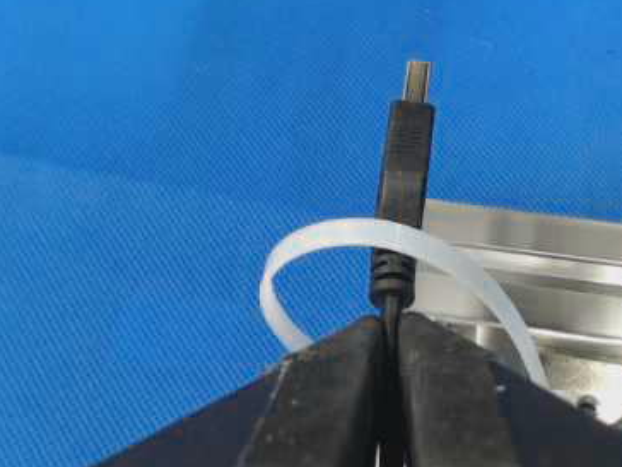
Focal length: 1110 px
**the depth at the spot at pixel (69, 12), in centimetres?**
28.9 centimetres

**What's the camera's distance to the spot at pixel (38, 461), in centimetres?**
22.0 centimetres

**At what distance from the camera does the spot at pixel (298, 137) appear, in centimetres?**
26.2 centimetres

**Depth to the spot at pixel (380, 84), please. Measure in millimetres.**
269 millimetres

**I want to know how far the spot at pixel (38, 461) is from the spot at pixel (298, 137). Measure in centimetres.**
9.3 centimetres

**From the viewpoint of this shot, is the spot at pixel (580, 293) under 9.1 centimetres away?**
nope

